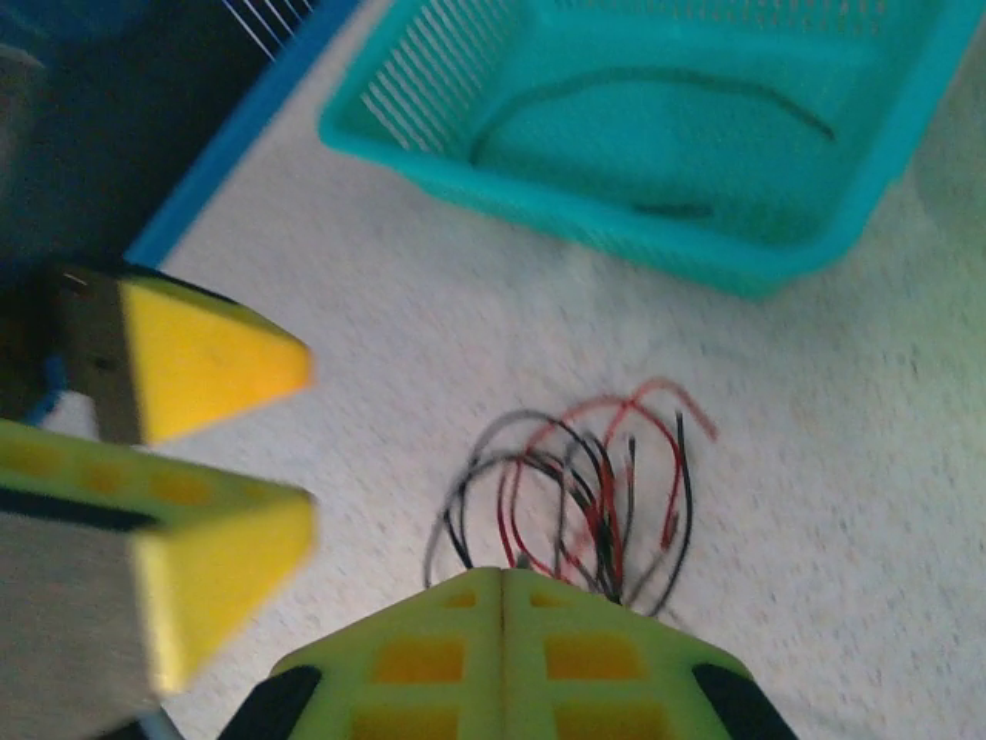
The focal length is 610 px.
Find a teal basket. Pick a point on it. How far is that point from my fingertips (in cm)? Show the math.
Where the fingertips would meet: at (504, 600), depth ≈ 9.3 cm
Teal basket: at (717, 142), depth ≈ 41.4 cm
Forward = object depth - fingertip depth = 41.4 - 9.3 = 32.1 cm
Right of the fingertips ≈ 15.2 cm
Down from the fingertips ≈ -19.6 cm
Straight-line distance = √(forward² + right² + down²) = √(32.1² + 15.2² + (-19.6)²) = 40.6 cm
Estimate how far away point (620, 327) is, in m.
0.40
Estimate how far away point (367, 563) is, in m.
0.40
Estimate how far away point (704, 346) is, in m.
0.37
